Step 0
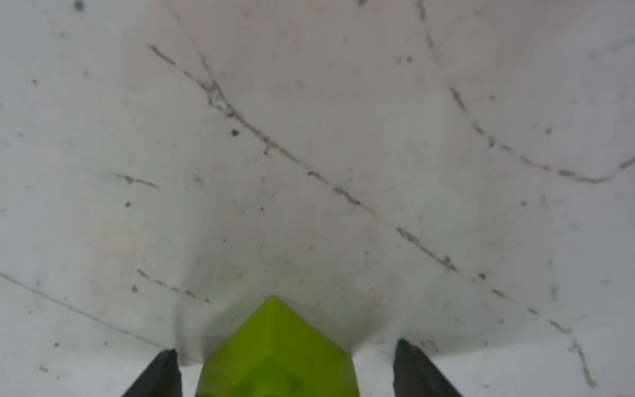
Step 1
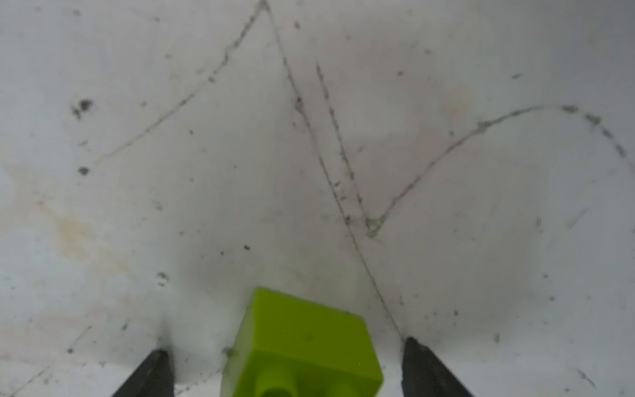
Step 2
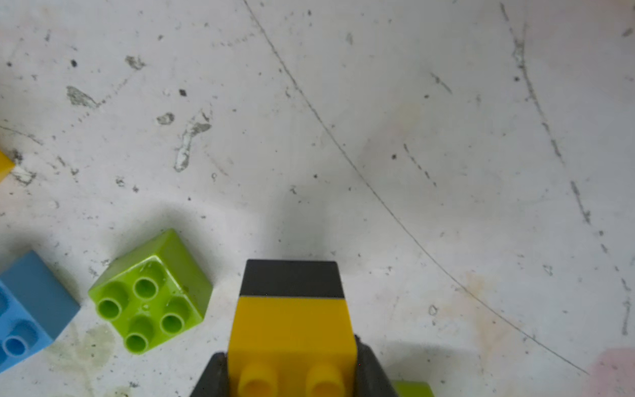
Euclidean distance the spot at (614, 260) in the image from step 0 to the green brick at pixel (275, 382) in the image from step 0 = 0.095 meters
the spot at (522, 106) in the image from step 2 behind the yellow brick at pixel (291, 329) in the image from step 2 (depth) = 0.044 meters
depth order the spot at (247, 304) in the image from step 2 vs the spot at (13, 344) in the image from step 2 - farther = the spot at (13, 344) in the image from step 2
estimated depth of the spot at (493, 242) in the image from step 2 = 0.153 meters
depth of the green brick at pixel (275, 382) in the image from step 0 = 0.078 meters
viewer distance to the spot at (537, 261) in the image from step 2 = 0.159 meters
